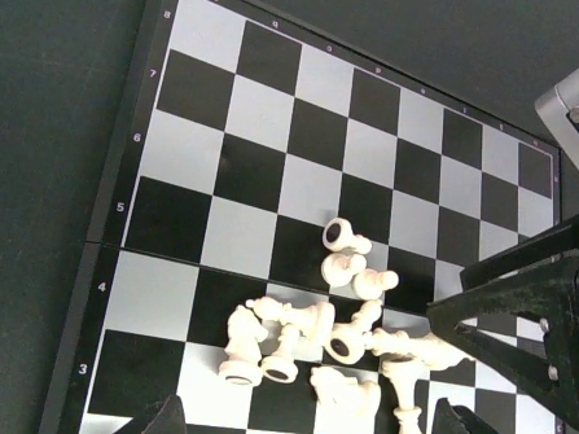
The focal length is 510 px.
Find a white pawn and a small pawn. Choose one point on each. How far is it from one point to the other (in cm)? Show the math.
White pawn: at (371, 284), depth ≈ 24.2 cm
Small pawn: at (338, 268), depth ≈ 23.6 cm
Gap in the image plane ≈ 1.8 cm
Depth gap = 24.2 − 23.6 = 0.6 cm
Straight-line distance = √(gap in the image plane² + depth gap²) = √(1.8² + 0.6²) = 1.9 cm
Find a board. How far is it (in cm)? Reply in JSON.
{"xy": [261, 130], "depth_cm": 24.2}
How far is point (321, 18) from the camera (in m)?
0.292
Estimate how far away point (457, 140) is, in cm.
30.2
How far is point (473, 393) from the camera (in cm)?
27.0
